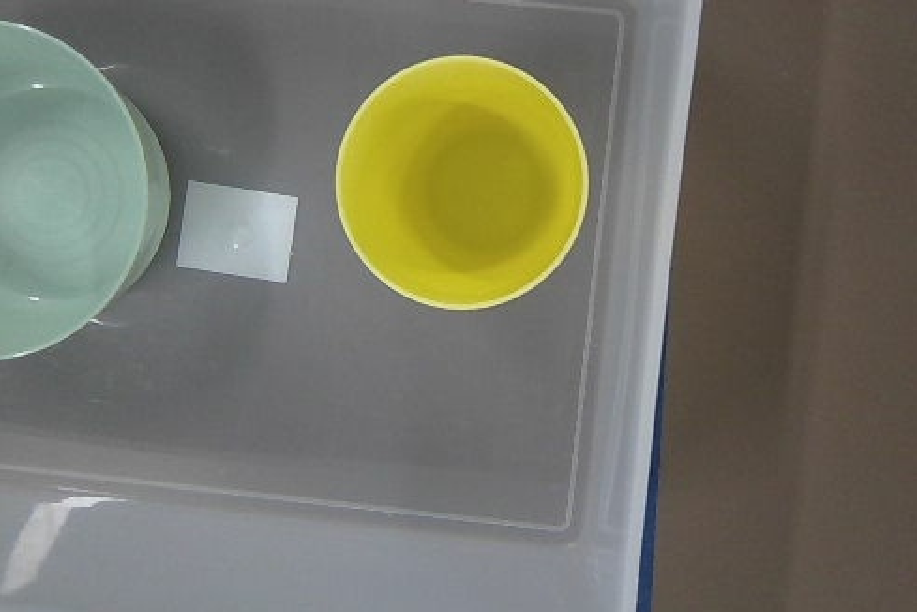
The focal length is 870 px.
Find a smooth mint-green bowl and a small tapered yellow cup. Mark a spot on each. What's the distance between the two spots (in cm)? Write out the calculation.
Smooth mint-green bowl: at (30, 188), depth ≈ 34.8 cm
Small tapered yellow cup: at (466, 181), depth ≈ 34.2 cm
Offset across the image ≈ 17.4 cm
Depth offset = 34.8 - 34.2 = 0.6 cm
Total distance = sqrt(offset across the image^2 + depth offset^2) = sqrt(17.4^2 + 0.6^2) = 17.4 cm
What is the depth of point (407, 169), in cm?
32.5
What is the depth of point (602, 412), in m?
0.346
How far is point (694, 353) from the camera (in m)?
0.346
